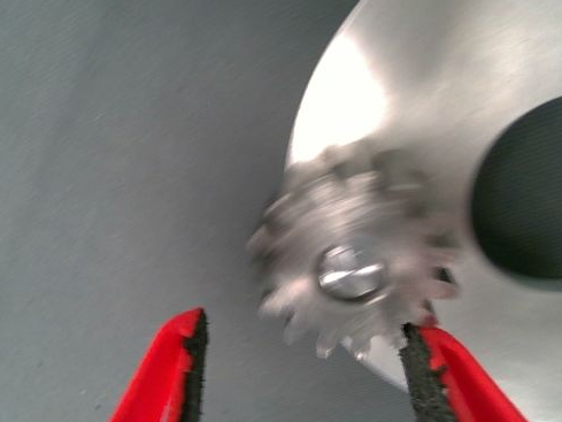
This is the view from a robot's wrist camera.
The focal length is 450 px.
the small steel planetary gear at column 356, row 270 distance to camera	9 cm
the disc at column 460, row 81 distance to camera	10 cm
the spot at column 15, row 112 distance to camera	12 cm
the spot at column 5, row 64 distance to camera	12 cm
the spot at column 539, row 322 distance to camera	12 cm
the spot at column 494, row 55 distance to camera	10 cm
